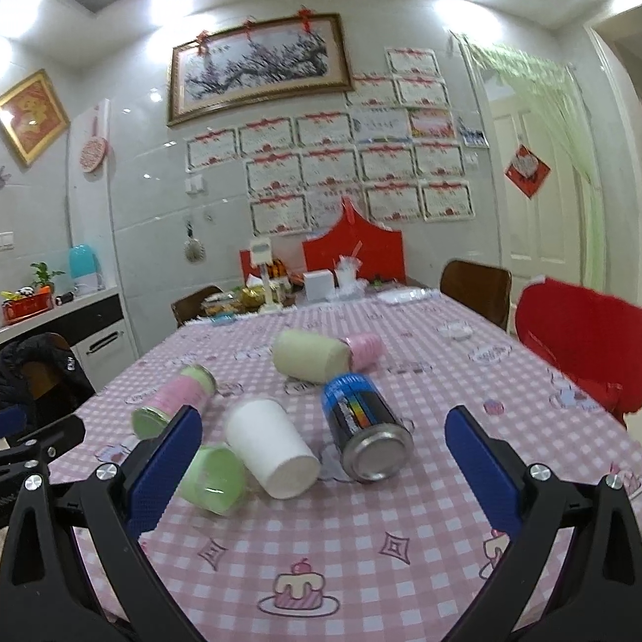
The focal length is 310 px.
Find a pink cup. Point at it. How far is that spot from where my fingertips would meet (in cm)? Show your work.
Where the fingertips would meet: pixel (323, 407), depth ≈ 12.9 cm
Pink cup: pixel (366, 346), depth ≈ 46.3 cm
Forward = object depth - fingertip depth = 46.3 - 12.9 = 33.4 cm
Right of the fingertips ≈ 6.8 cm
Down from the fingertips ≈ -0.1 cm
Distance = sqrt(forward^2 + right^2 + down^2) = sqrt(33.4^2 + 6.8^2 + (-0.1)^2) = 34.1 cm
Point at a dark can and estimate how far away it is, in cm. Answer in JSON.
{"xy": [374, 444], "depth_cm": 23.2}
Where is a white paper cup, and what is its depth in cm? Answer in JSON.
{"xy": [262, 435], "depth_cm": 25.5}
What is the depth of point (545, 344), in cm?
58.8
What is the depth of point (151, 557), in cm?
16.8
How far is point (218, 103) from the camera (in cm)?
118.5
